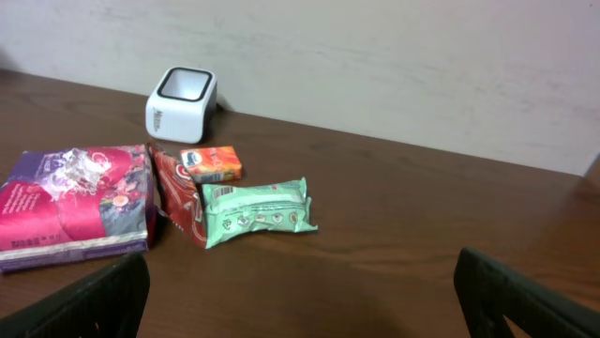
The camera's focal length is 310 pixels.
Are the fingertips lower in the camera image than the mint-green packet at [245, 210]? yes
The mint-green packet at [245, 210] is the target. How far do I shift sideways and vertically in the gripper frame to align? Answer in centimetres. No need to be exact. 6 cm to the left, then 10 cm down
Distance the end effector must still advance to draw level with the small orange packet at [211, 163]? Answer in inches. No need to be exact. about 11 in
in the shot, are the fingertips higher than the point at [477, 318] yes
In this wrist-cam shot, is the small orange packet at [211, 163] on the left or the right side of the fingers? left
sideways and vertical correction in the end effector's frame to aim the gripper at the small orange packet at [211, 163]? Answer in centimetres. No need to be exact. 11 cm to the left, then 9 cm down
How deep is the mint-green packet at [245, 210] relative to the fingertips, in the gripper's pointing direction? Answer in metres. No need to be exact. about 0.20 m
